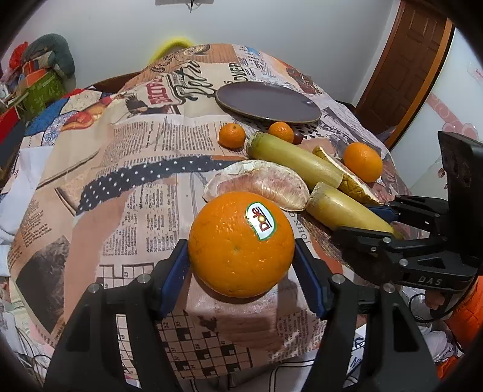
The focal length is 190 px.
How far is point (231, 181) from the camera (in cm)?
17.0
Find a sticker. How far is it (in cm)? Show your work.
Position in the image: (259, 215)
Edge pixels: (251, 203), (270, 235)
Size in the image = √((270 − 251)² + (235 − 203)²) = 37 px
True size ≈ 2.0 cm
Depth = focal length × true size ÷ size in the image = 190 × 2.0 ÷ 37 = 10.3 cm
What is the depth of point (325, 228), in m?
0.164
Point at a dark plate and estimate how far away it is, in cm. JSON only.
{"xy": [257, 99], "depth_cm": 31.8}
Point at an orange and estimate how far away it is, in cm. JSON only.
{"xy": [240, 241], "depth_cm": 9.0}
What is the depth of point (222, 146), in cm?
22.5
